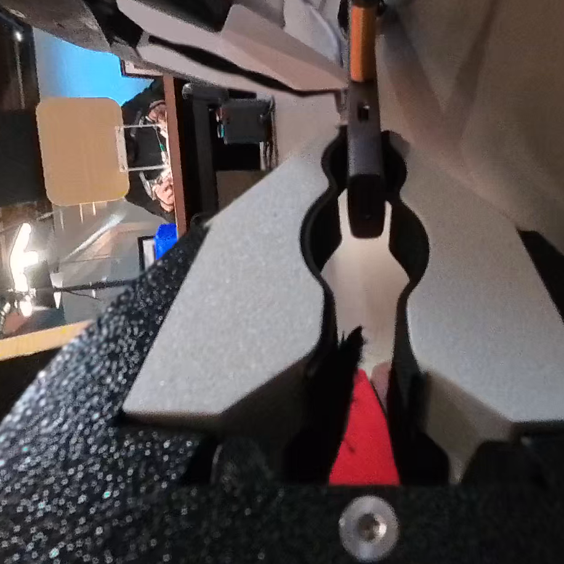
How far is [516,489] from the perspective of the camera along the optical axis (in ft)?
0.181

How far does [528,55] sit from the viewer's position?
0.096 m

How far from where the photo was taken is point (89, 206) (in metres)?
3.975

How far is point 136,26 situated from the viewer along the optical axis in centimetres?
22.1

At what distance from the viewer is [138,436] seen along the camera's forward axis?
71mm

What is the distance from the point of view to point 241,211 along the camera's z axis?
0.101m
